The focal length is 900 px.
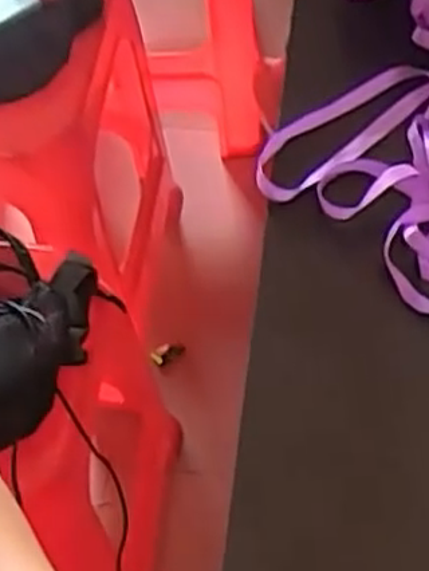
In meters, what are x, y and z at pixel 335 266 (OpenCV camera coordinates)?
(0.065, -0.010, 0.486)

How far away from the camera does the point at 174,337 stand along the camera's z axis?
1.35m

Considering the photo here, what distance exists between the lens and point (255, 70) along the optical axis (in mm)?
1458

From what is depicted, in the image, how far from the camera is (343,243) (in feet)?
1.63

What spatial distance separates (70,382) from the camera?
770 mm

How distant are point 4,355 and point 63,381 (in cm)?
5.8

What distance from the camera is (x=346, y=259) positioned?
490 mm

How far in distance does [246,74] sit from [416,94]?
958 millimetres

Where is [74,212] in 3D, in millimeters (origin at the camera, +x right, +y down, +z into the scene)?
(-156, -79, 1033)

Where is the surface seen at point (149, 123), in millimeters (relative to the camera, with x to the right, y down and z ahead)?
(-97, -240, 1405)

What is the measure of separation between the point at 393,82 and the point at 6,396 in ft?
1.27

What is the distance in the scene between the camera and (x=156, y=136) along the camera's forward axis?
4.578 feet

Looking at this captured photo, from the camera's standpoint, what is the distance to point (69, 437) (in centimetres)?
73.8

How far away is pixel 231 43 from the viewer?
1428 millimetres

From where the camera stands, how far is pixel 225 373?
1.30 meters

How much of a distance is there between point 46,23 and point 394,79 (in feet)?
1.82

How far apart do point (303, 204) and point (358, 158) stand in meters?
0.04
